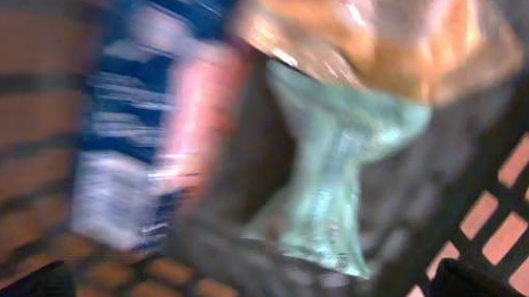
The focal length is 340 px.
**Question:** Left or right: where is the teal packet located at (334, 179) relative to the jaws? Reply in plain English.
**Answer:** From the hand's current position, the teal packet located at (334, 179) is to the right.

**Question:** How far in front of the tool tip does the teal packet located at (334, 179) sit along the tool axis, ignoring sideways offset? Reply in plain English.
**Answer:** Ignoring sideways offset, the teal packet located at (334, 179) is ahead of the fingertips along the gripper's axis by 86 millimetres.

